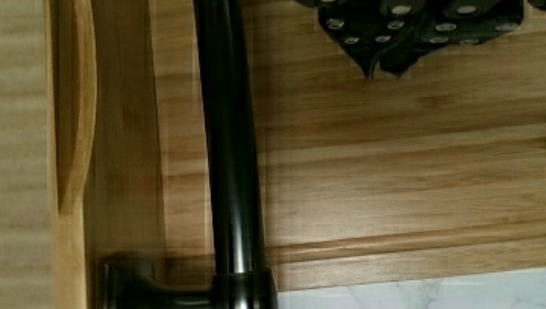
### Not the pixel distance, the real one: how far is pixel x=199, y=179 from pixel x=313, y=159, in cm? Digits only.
6.6

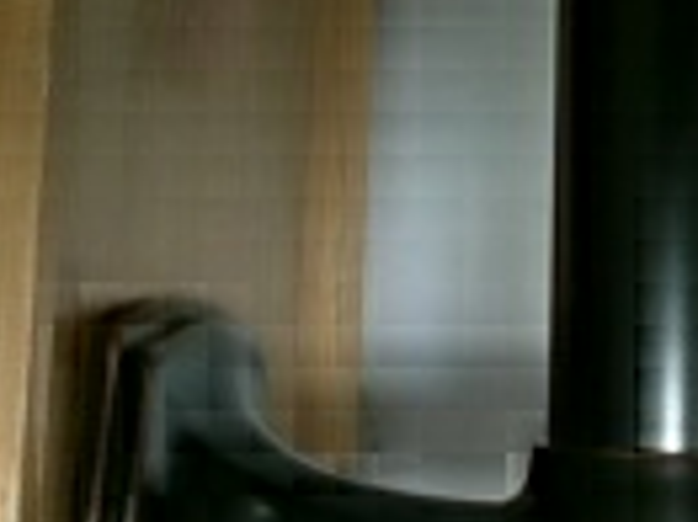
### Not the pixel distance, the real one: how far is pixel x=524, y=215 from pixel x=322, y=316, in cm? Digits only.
3.5

